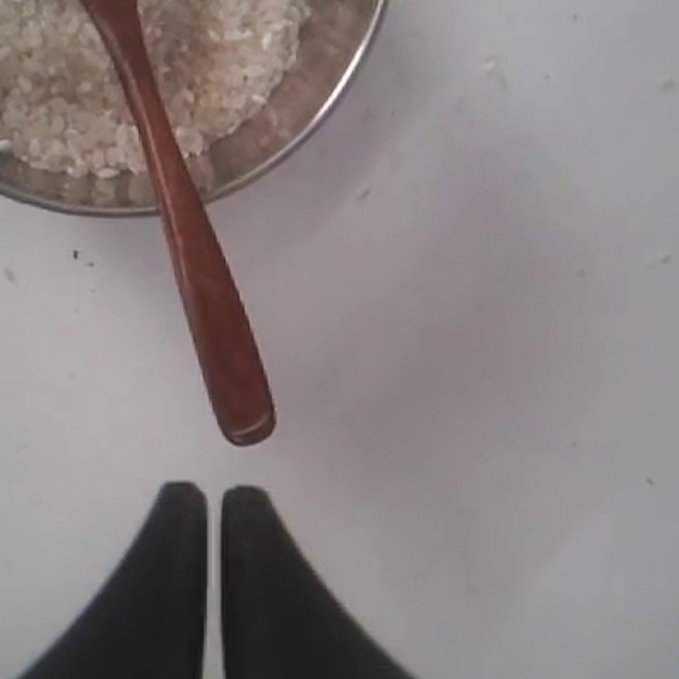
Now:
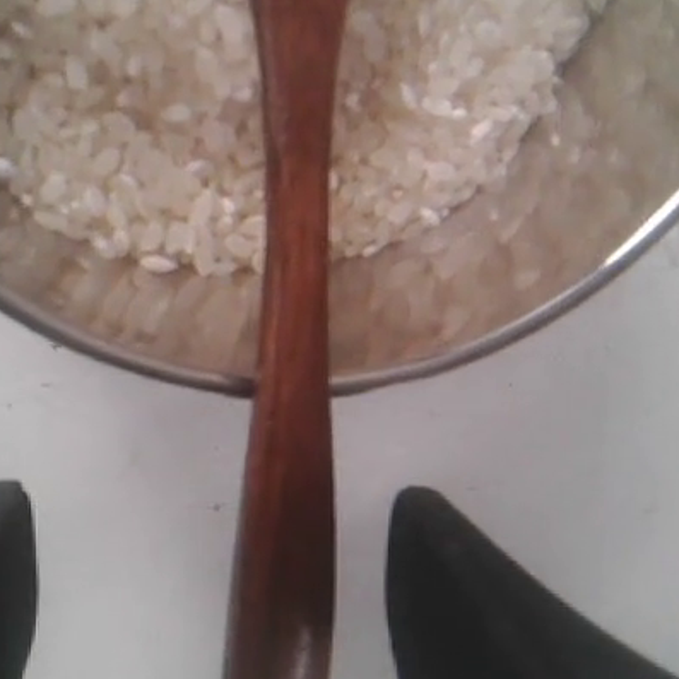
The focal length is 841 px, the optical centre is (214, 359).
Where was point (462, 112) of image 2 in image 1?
[249, 33]
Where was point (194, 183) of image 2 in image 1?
[111, 123]
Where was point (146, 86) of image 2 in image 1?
[63, 78]
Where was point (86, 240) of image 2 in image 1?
[62, 171]
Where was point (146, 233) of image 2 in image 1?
[94, 158]
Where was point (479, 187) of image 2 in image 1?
[284, 72]
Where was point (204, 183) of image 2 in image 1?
[118, 121]
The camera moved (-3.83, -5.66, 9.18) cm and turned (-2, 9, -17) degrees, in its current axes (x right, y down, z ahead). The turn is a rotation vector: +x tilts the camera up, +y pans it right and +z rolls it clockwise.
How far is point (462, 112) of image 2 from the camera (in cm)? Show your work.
In image 1: (249, 33)
Lens distortion: small
Corrected for the turn = (249, 33) rotated by (2, -9, 17) degrees = (218, 6)
Disparity in x = 218 − 462 = -244 px
Pixels from centre = 218 − 214 = 4 px
Depth = (focal length × move right − pixels from centre × move ahead) ÷ disparity = (841 × (-3.83) − 4 × 9.18) ÷ (-244) = (-3221.03 − 36.72) ÷ (-244) = -3257.75 ÷ (-244) = 13.4 cm
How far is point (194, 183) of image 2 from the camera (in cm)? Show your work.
In image 1: (111, 123)
Lens distortion: small
Corrected for the turn = (111, 123) rotated by (2, -9, 17) degrees = (55, 44)
Disparity in x = 55 − 194 = -139 px
Pixels from centre = 55 − 214 = -159 px
Depth = (focal length × move right − pixels from centre × move ahead) ÷ disparity = (841 × (-3.83) − (-159) × 9.18) ÷ (-139) = (-3221.03 − (-1459.62)) ÷ (-139) = -1761.41 ÷ (-139) = 12.7 cm
